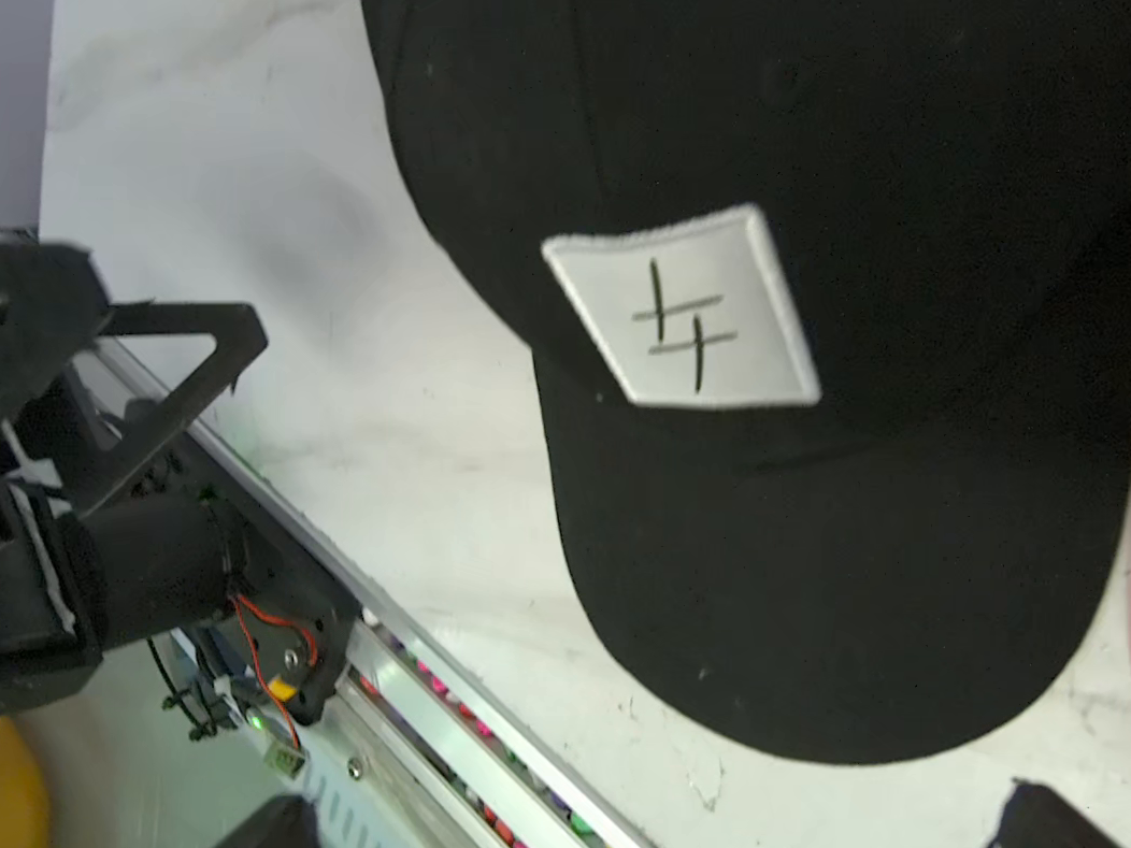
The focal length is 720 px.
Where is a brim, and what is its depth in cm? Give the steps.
Pixel: (853, 604)
Opposite edges: (577, 589), (1130, 479)
Apparent span = √((1130 - 577)² + (589 - 479)²) = 564 px
Actual span ≈ 16.3 cm
Distance from the camera = focal length · actual span / apparent span = 720 · 16.3 / 564 = 20.8 cm
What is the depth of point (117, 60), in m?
0.399
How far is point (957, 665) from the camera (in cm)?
18.8
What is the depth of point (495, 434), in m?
0.273
